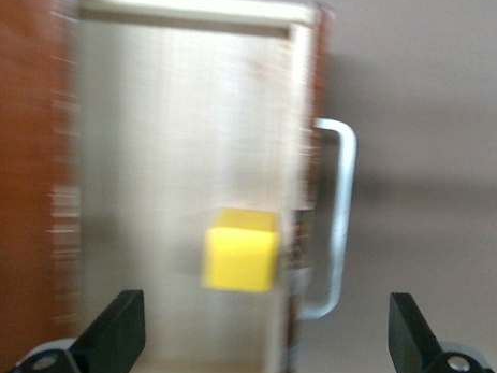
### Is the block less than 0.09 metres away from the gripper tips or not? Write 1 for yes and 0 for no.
0

